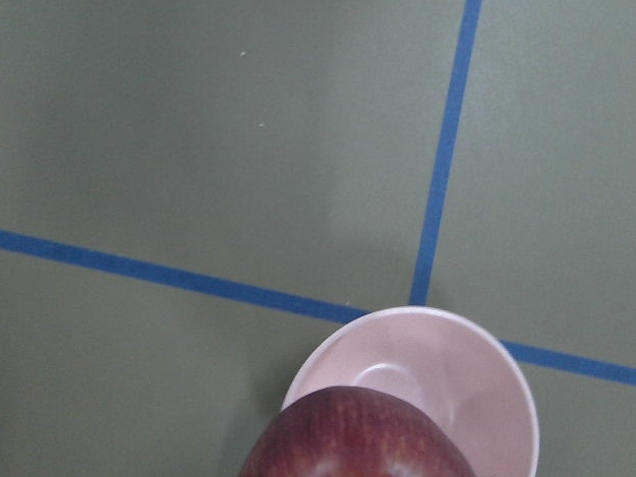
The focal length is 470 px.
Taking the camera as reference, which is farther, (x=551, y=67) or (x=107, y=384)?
(x=551, y=67)

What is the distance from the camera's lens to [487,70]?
285mm

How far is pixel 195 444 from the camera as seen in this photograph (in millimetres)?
247

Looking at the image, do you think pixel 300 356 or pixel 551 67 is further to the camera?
pixel 551 67

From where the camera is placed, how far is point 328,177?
269 millimetres

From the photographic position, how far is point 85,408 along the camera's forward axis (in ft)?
0.80

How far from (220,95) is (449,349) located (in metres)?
0.19

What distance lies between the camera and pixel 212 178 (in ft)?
0.86

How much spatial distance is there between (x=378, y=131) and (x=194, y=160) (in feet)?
0.35

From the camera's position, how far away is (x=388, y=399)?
169mm

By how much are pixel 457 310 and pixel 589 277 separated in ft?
0.28

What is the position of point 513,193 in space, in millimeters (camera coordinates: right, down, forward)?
(115, -26, 279)

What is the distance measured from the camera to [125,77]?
26.4 cm

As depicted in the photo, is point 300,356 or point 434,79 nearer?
point 300,356

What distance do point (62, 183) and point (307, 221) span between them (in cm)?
13.3

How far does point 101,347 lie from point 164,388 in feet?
0.13

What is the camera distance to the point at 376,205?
0.27 meters

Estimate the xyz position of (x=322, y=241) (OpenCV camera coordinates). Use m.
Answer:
(0.002, 0.002, 0.265)

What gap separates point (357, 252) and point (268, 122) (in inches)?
3.53

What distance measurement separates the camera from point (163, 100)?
0.867ft

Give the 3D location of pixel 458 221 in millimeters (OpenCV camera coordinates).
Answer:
(81, -10, 274)
